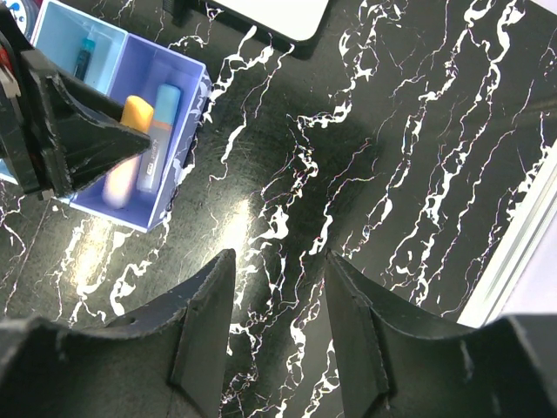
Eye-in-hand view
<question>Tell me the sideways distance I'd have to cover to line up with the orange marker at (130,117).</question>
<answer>12.3 cm to the left</answer>
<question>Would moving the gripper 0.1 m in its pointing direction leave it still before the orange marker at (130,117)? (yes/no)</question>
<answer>yes</answer>
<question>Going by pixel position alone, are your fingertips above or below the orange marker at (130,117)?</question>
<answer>below</answer>
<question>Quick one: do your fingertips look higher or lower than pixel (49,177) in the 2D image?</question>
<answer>lower</answer>
